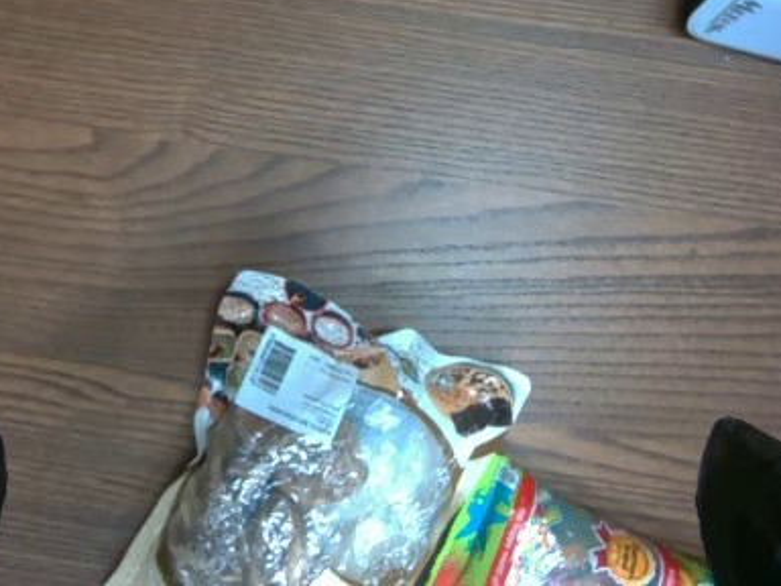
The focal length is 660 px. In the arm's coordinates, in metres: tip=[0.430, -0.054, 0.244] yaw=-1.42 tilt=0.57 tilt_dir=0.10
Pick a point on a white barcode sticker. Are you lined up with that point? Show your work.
White barcode sticker: at (295, 389)
Going straight down, the gripper lands at: (326, 343)
Offset right in the picture: about -0.014 m
Offset up in the picture: about -0.021 m
Picture right, in the arm's axes = (cos(yaw), sin(yaw)) = (cos(-1.42), sin(-1.42)) = (0.150, -0.989)
Picture up, in the arm's axes = (-sin(yaw), cos(yaw)) = (0.989, 0.150)
Move = offset right * picture right + offset up * picture up = -0.014 * (0.150, -0.989) + (-0.021) * (0.989, 0.150) = (-0.023, 0.011) m
Target = tip + move = (0.430, -0.054) + (-0.023, 0.011) = (0.407, -0.043) m
Length of the move = sqrt((-0.023)^2 + 0.011^2) = 0.025 m
Lined up (within 0.02 m)? 0.025 >= 0.02, so no
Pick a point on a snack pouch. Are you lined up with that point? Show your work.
Snack pouch: at (350, 422)
Going straight down, the gripper lands at: (326, 343)
Offset right in the picture: about 0.011 m
Offset up in the picture: about -0.035 m
Picture right, in the arm's axes = (cos(yaw), sin(yaw)) = (cos(-1.42), sin(-1.42)) = (0.150, -0.989)
Picture up, in the arm's axes = (-sin(yaw), cos(yaw)) = (0.989, 0.150)
Move = offset right * picture right + offset up * picture up = 0.011 * (0.150, -0.989) + (-0.035) * (0.989, 0.150) = (-0.033, -0.016) m
Target = tip + move = (0.430, -0.054) + (-0.033, -0.016) = (0.397, -0.070) m
Length of the move = sqrt((-0.033)^2 + (-0.016)^2) = 0.037 m
Lined up (within 0.02 m)? 0.037 >= 0.02, so no
